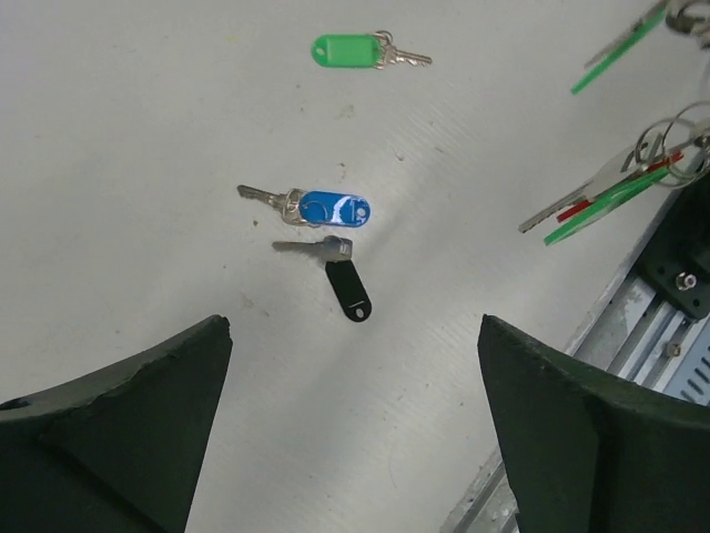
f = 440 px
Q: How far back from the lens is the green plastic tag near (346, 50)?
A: roughly 308 millimetres
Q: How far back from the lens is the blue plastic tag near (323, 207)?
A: roughly 295 millimetres
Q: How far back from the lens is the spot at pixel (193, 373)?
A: roughly 115 millimetres
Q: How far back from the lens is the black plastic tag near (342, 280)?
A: roughly 295 millimetres
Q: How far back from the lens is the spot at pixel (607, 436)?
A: roughly 72 millimetres
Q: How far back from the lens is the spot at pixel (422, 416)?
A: roughly 303 millimetres
